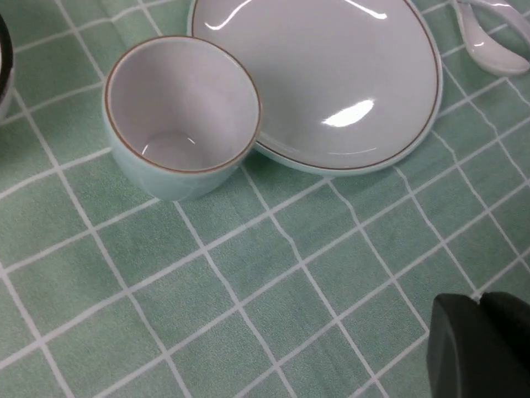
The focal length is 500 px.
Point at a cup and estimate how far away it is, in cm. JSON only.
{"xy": [181, 95], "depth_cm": 27.9}
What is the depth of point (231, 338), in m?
0.28
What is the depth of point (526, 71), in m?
0.38
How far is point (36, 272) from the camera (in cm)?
25.8
